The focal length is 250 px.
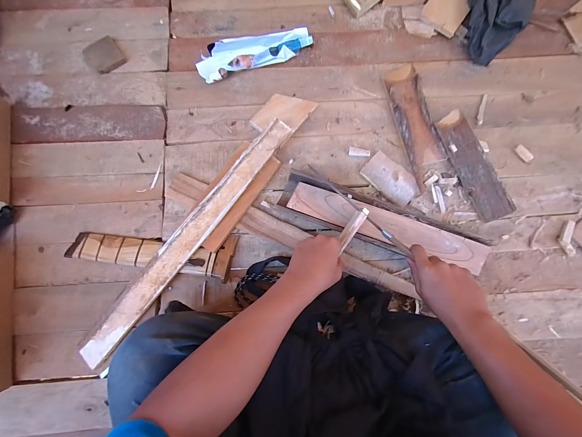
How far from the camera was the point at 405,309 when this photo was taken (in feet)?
1.671

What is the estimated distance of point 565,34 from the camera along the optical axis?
2.127ft

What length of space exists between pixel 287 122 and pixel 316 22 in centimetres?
29.9

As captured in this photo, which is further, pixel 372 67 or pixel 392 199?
pixel 372 67

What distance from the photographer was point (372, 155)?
58.0cm

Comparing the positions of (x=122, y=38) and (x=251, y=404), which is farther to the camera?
(x=122, y=38)

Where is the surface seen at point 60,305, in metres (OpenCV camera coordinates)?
(-0.474, 0.179, 0.524)

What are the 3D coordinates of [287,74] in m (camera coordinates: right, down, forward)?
(-0.009, -0.352, 0.625)

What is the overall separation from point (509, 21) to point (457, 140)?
0.300 meters

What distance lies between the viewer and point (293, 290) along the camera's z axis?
0.341 meters

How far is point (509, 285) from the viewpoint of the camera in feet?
1.751

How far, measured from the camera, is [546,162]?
1.918 feet

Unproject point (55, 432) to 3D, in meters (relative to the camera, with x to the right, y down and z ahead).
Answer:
(-0.449, 0.407, 0.485)

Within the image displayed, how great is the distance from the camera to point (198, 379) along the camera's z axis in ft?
0.850

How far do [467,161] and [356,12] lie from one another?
46.6cm

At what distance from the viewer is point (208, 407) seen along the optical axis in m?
0.257

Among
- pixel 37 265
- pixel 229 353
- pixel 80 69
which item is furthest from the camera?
pixel 80 69

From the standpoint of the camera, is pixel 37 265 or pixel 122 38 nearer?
pixel 37 265

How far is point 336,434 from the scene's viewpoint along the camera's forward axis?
30.5cm

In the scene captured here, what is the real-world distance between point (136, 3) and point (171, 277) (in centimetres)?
70.6

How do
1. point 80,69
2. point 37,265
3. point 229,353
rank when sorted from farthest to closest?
point 80,69
point 37,265
point 229,353

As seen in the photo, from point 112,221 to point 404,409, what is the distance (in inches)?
24.74

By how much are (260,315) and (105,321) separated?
0.385 m
